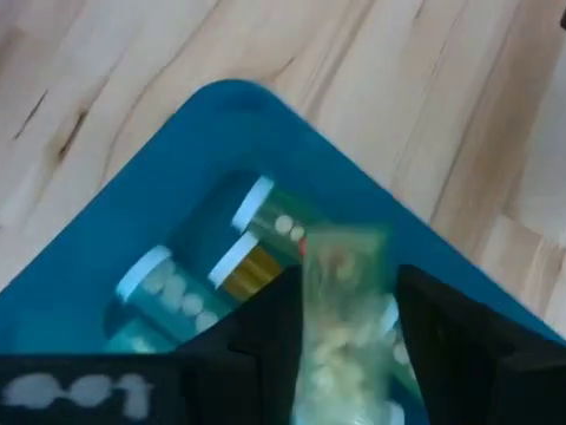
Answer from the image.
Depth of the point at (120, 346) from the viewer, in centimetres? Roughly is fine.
16 centimetres
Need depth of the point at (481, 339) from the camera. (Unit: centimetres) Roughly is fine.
6 centimetres
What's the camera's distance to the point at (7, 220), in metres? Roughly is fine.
0.18 metres
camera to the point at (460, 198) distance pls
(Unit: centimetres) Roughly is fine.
19 centimetres
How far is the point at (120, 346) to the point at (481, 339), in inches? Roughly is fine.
5 inches
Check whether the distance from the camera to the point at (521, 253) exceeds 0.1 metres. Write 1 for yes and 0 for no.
1
